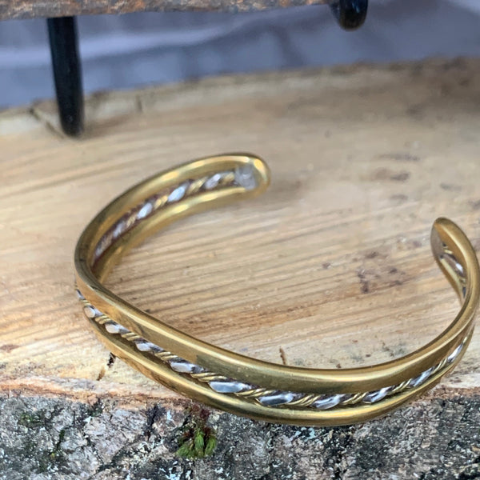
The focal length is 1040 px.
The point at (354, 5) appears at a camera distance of 19.0 cm.
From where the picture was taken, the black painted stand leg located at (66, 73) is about 21.1 cm away.
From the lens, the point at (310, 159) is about 21.5 cm away.
